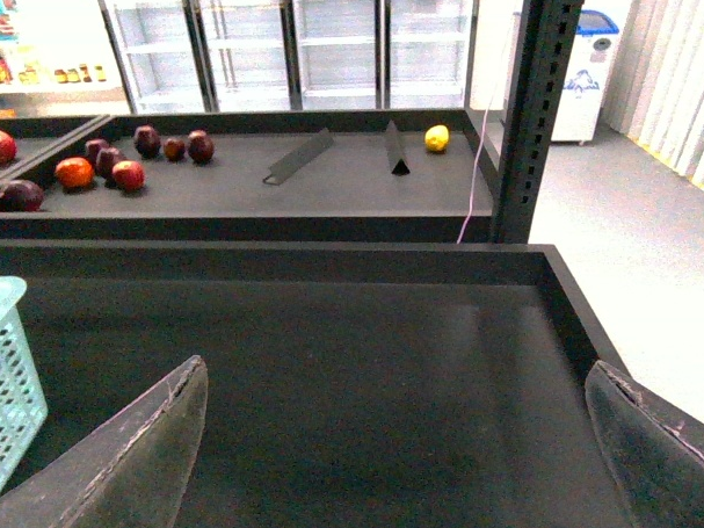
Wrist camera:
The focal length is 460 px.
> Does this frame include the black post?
Yes
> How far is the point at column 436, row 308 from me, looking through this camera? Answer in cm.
About 75.7 cm
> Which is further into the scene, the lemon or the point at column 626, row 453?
The lemon
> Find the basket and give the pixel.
column 9, row 371
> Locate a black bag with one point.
Black bag not found
